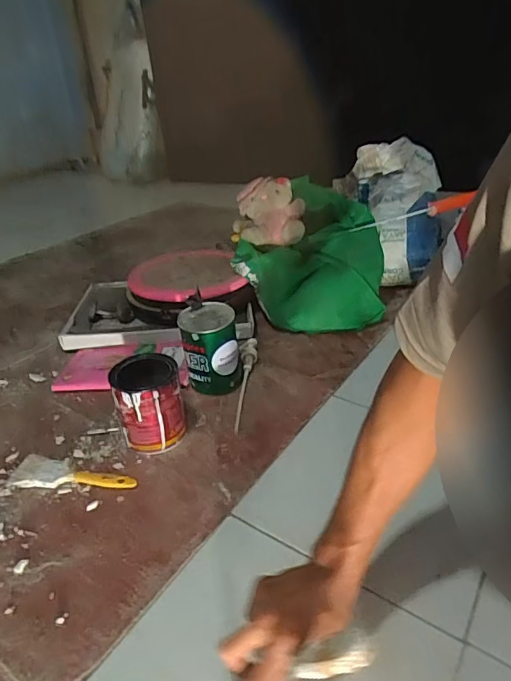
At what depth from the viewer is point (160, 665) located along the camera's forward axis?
18.79 inches

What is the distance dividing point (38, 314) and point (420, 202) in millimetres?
1019

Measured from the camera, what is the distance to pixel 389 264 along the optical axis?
45.42 inches

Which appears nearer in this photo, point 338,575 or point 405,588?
point 338,575

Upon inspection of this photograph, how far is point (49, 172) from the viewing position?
8.245 feet

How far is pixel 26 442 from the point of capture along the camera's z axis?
30.10 inches

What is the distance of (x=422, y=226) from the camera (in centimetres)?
113.5

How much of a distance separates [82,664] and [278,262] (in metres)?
0.783

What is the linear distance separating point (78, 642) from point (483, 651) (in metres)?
0.416

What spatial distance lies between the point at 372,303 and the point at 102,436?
0.604m

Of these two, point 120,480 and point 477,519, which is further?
point 120,480

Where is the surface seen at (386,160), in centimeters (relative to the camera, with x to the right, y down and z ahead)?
(36.4, -50.1, 131.4)

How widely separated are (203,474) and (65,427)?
0.873 feet

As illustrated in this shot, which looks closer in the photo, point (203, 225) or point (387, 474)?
point (387, 474)

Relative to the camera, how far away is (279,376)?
89.5 cm

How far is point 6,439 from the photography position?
30.54 inches

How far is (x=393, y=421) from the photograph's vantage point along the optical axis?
17.70 inches

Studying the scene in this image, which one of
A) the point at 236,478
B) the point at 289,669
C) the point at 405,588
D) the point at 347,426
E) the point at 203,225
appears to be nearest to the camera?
the point at 289,669

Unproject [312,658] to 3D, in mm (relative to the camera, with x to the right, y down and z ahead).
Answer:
(47, 261, 389)

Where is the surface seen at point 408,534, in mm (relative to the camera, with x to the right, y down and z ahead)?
(192, 244, 596)

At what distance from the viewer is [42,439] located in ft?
2.528

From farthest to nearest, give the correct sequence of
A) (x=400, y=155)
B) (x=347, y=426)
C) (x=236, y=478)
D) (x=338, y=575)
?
1. (x=400, y=155)
2. (x=347, y=426)
3. (x=236, y=478)
4. (x=338, y=575)

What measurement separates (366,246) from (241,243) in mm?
292
